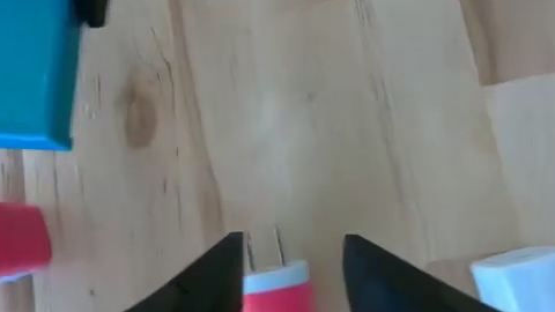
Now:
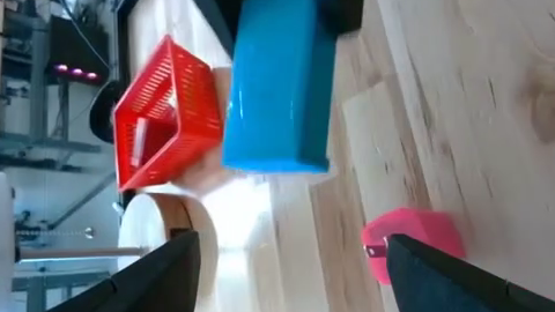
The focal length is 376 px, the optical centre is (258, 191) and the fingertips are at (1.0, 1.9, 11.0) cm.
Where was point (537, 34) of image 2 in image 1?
[140, 42]
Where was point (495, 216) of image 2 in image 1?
[83, 213]
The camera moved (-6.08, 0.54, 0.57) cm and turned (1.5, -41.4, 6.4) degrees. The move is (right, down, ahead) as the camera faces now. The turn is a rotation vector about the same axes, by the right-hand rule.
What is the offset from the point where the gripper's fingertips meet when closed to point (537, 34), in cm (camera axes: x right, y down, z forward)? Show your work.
Match in image 1: (140, 42)
Lens distortion: small
Without the rotation = (140, 42) rotated by (-1.5, 41.4, -6.4) degrees = (408, 48)
Shift in x = 408 - 537 = -129 px
Pixels from centre = 408 - 258 = 150 px
Depth = (focal length * move right - pixels from centre * move ahead) / shift = (376 * (-6.08) - 150 * 0.57) / (-129) = (-2286.08 - 85.5) / (-129) = -2371.58 / (-129) = 18.4 cm
Right of the camera: about 13.8 cm
Down from the camera: about -7.8 cm
From the fingertips = (right, down, depth) - fingertips = (13.8, -7.8, 18.4) - (1.0, 1.9, 11.0) = (12.8, -9.7, 7.4) cm
Between the fingers? no
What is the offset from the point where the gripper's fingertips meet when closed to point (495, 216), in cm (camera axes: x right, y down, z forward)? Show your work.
Match in image 1: (83, 213)
Lens distortion: small
Without the rotation = (83, 213) rotated by (-1.5, 41.4, -6.4) degrees = (372, 225)
Shift in x = 372 - 495 = -123 px
Pixels from centre = 372 - 258 = 114 px
Depth = (focal length * move right - pixels from centre * move ahead) / shift = (376 * (-6.08) - 114 * 0.57) / (-123) = (-2286.08 - 64.98) / (-123) = -2351.06 / (-123) = 19.1 cm
Right of the camera = (x - centre x) * depth / focal length = (495 - 258) * 19.1 / 376 = 12.0 cm
Down from the camera = (y - centre y) * depth / focal length = (216 - 191) * 19.1 / 376 = 1.3 cm
From the fingertips = (right, down, depth) - fingertips = (12.0, 1.3, 19.1) - (1.0, 1.9, 11.0) = (11.0, -0.6, 8.1) cm
Between the fingers? no
